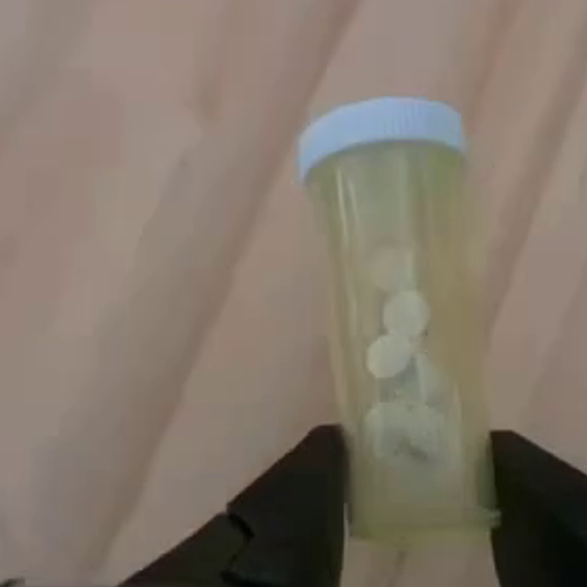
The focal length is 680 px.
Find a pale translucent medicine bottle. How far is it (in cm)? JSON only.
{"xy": [382, 145], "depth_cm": 9.4}
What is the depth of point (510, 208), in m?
0.140
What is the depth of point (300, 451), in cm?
9.5
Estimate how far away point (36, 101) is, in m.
0.156
